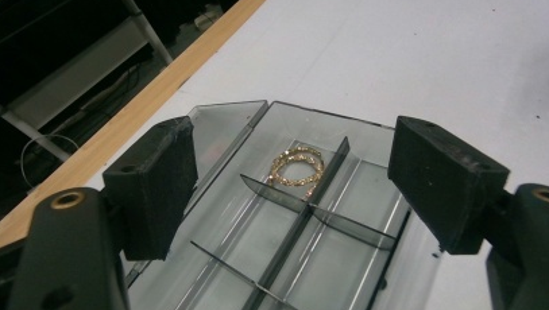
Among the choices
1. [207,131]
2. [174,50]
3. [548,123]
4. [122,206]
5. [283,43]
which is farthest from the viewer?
[174,50]

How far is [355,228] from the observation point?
0.184 metres

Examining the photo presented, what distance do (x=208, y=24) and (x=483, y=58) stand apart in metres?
2.087

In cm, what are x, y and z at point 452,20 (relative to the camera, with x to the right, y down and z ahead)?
(18.6, -14.0, 30.1)

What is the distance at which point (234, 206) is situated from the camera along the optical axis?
9.28 inches

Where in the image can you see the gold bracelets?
(298, 167)

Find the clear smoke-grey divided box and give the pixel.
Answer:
(370, 263)

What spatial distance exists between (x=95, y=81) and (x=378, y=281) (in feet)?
5.567

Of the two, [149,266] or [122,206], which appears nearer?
[122,206]

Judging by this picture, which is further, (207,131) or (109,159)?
(109,159)

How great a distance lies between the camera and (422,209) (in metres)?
0.093

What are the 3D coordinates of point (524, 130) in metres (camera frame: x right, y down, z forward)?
(0.178, -0.018, 0.205)

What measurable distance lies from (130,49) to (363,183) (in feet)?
5.622

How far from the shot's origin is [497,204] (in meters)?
0.073

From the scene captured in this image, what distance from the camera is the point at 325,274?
183 millimetres

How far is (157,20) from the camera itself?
177.9 cm

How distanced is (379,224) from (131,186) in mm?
165

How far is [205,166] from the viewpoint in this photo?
27.1cm

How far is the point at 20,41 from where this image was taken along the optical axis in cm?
120.6
